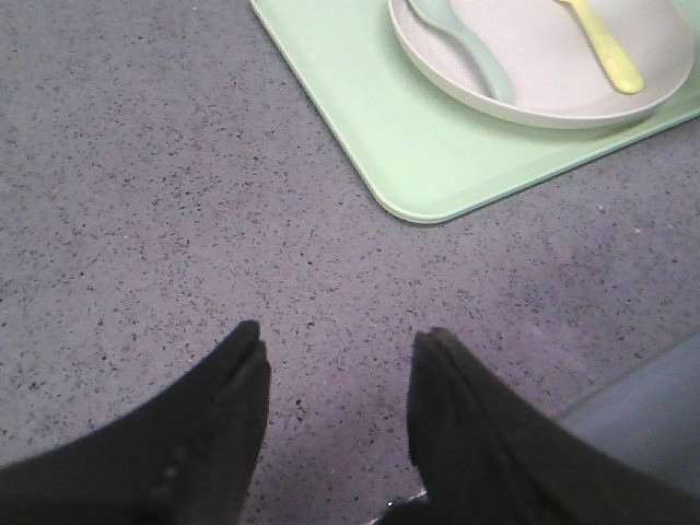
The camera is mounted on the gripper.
the point at x=142, y=148 vs the point at x=523, y=466, which is further away
a. the point at x=142, y=148
b. the point at x=523, y=466
Answer:
a
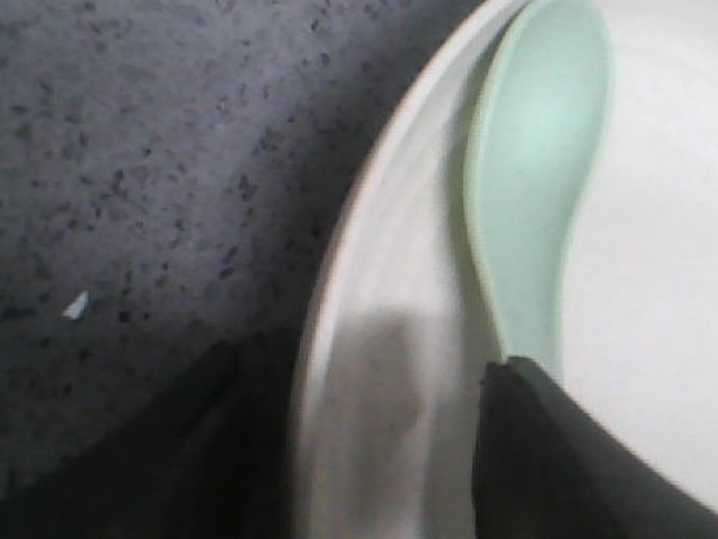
the point at x=672, y=283 vs the point at x=257, y=302, which is further away
a. the point at x=672, y=283
b. the point at x=257, y=302
Answer:
a
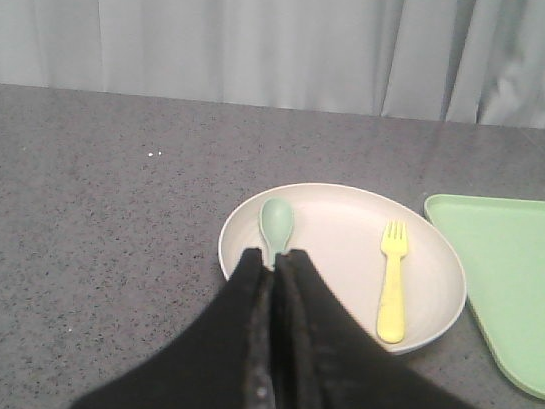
the point at x=327, y=0 vs the point at x=441, y=238, which is further away
a. the point at x=441, y=238
b. the point at x=327, y=0
Answer:
b
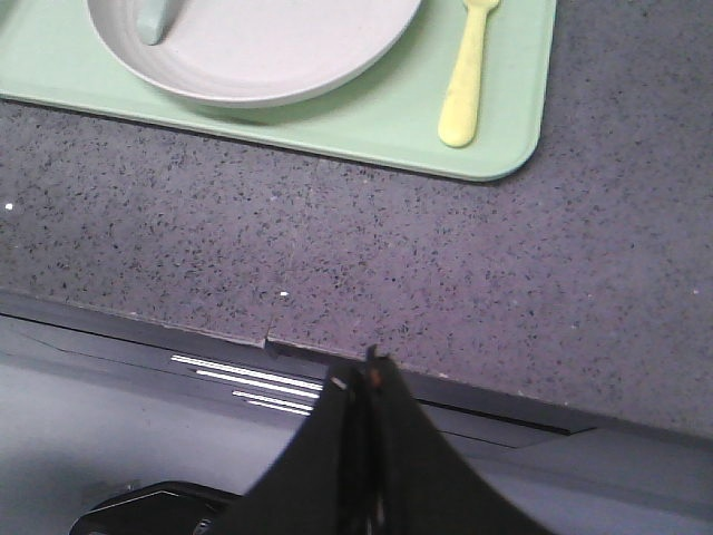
the point at x=640, y=205 vs the point at x=55, y=416, which is further away
a. the point at x=640, y=205
b. the point at x=55, y=416
Answer:
b
